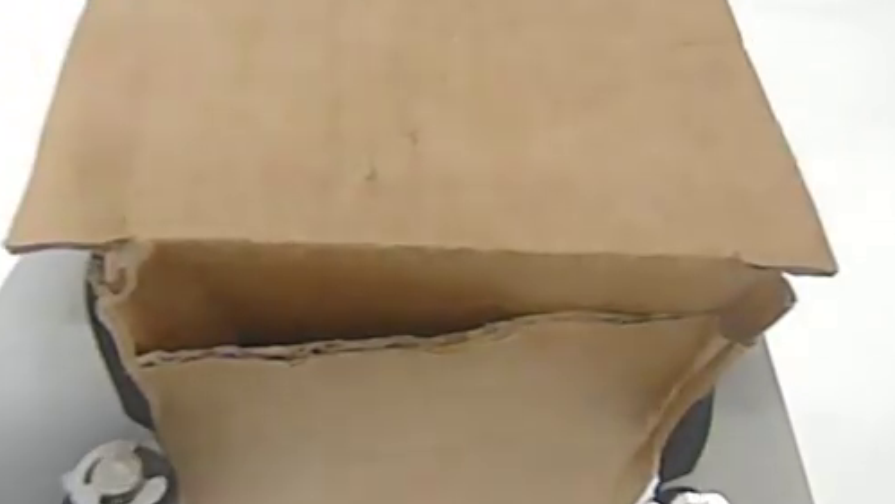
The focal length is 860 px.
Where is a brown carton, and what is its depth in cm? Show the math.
Pixel: (424, 164)
Endpoints: (28, 188), (818, 221)
Apparent size = √((818 − 28)² + (221 − 188)²) = 791 px
True size ≈ 8.3 cm
Depth = focal length × true size ÷ apparent size = 860 × 8.3 ÷ 791 = 9.0 cm
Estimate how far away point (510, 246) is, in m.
0.09
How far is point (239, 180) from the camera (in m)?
0.09
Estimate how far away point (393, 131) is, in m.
0.10
